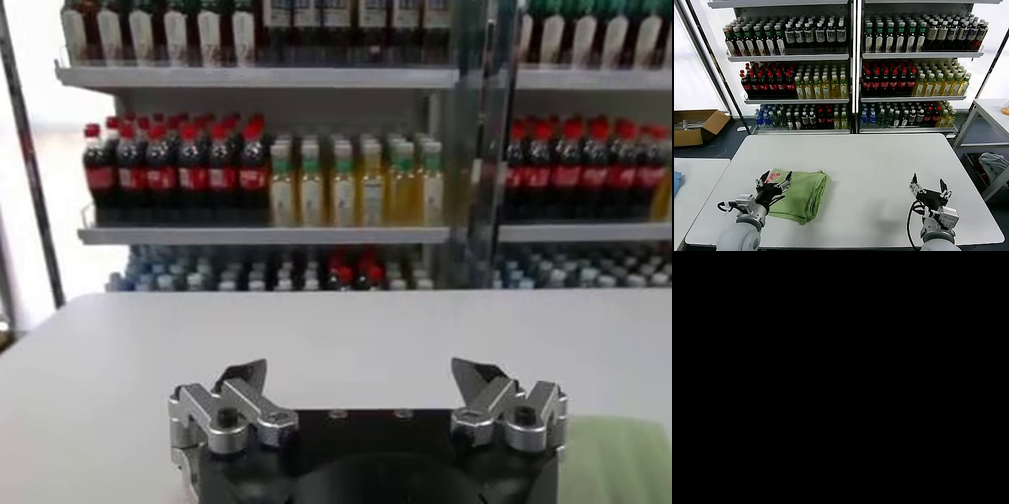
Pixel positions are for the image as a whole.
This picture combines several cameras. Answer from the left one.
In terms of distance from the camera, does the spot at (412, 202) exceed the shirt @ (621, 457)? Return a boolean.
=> True
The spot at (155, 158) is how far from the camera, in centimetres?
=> 103.0 cm
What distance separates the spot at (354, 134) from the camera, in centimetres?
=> 123.9 cm
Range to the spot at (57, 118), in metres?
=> 1.540 m
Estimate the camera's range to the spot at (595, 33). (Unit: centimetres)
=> 103.7 cm
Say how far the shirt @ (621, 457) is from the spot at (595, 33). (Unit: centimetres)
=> 105.0 cm
